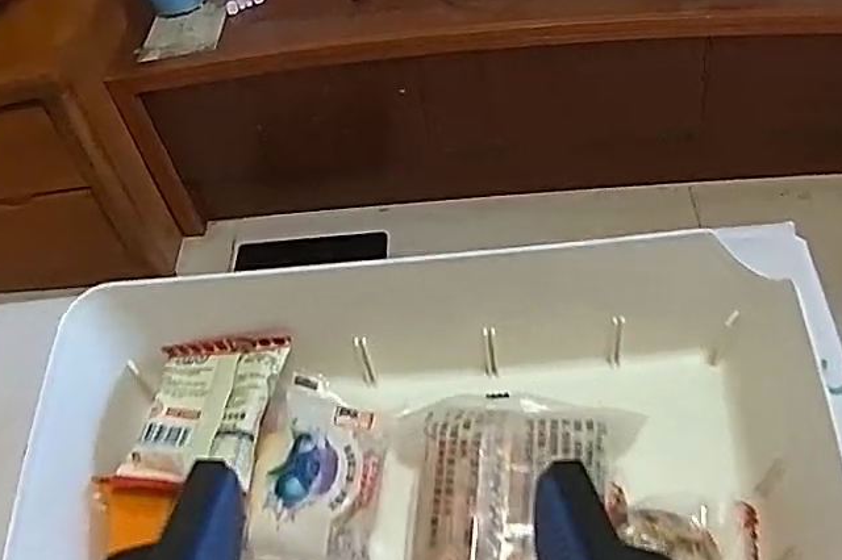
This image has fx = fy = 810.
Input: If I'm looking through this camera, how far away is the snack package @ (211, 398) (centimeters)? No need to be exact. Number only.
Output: 35
